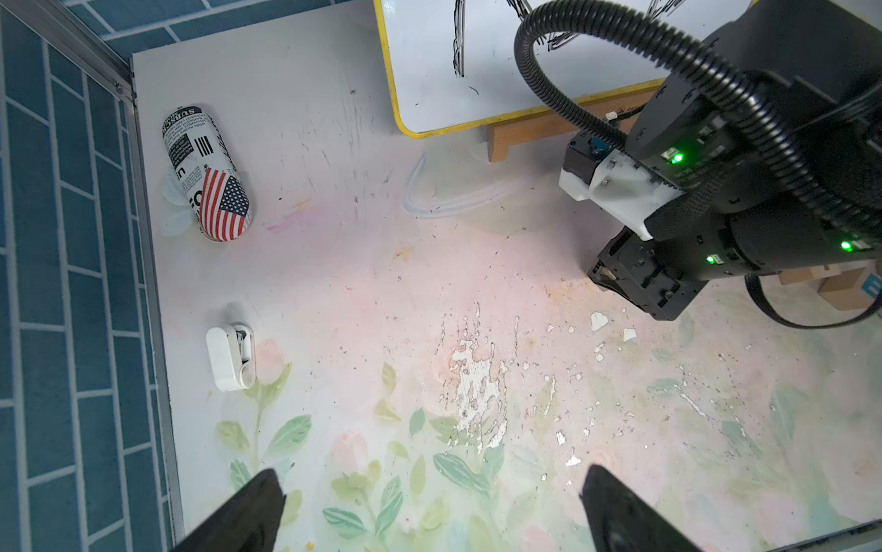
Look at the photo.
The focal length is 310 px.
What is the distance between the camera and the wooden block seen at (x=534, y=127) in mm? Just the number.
319
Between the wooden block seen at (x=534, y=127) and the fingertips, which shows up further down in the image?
the fingertips
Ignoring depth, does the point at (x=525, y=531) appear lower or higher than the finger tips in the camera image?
lower
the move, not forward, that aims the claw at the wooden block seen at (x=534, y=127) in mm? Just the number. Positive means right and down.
(107, -88)
